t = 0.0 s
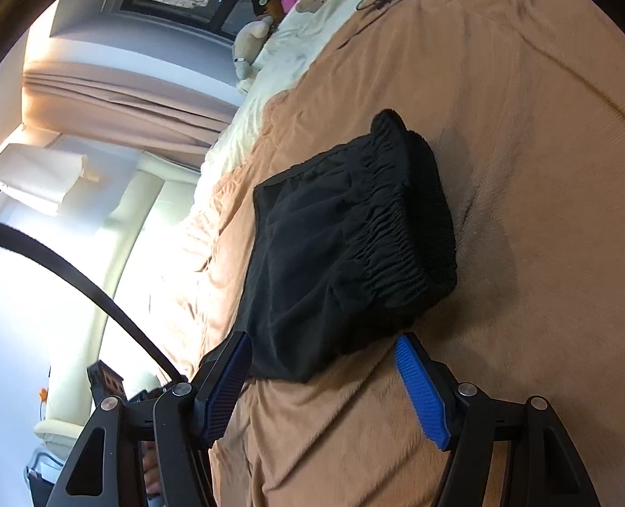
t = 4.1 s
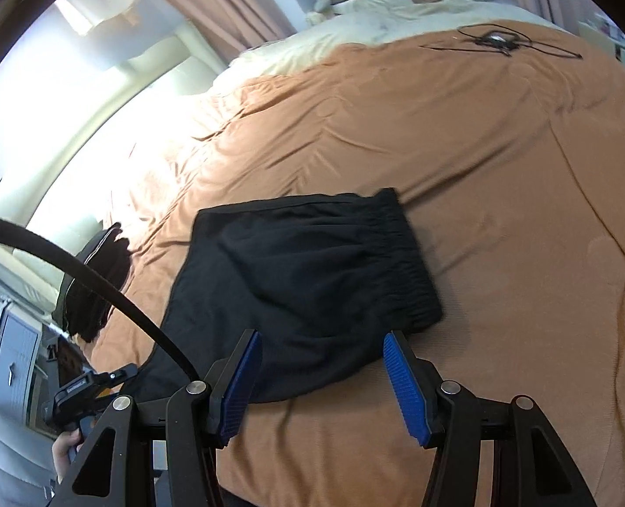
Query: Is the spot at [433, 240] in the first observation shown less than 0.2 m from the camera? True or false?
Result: true
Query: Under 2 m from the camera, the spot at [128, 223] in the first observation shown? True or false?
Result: true
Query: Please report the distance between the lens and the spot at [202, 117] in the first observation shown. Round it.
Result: 1.16 m, roughly.
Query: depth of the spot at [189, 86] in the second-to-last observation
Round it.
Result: That's 1.06 m.
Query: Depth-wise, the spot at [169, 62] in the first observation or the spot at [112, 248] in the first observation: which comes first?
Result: The spot at [169, 62] in the first observation is in front.
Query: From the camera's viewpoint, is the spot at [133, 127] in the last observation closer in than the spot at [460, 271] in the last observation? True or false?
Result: false
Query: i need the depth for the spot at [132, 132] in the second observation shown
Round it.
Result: Roughly 0.97 m from the viewpoint.
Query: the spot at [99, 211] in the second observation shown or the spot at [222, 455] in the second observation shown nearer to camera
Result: The spot at [222, 455] in the second observation shown.
